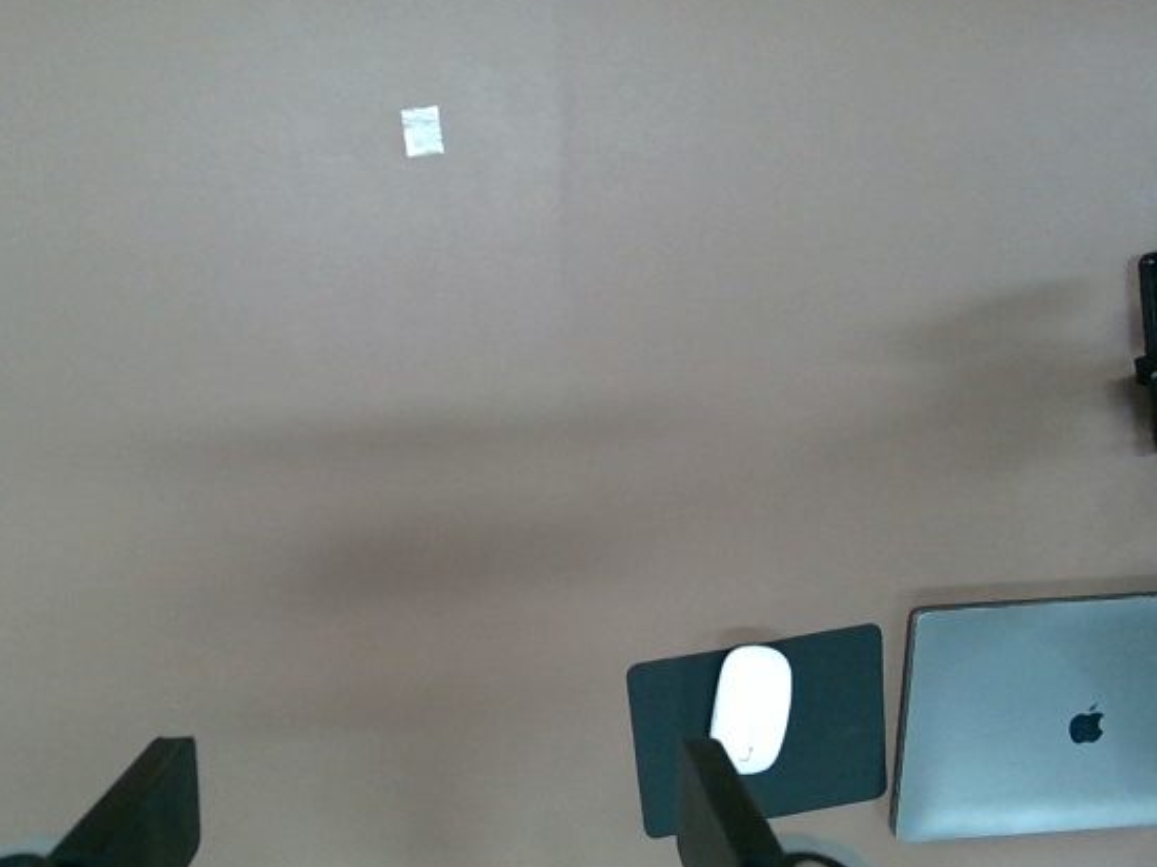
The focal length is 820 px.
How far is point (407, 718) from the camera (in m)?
0.638
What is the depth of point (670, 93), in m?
0.540
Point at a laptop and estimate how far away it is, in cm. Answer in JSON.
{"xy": [1031, 718], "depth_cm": 66.0}
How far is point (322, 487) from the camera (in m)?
0.590
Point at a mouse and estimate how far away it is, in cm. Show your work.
Location: (754, 703)
Endpoints: (713, 704), (790, 715)
Size in the image = sqrt((790 - 713)^2 + (715 - 704)^2) = 78 px
Physical size ≈ 6.3 cm
Depth = focal length * physical size / size in the image = 820 * 6.3 / 78 = 66.2 cm
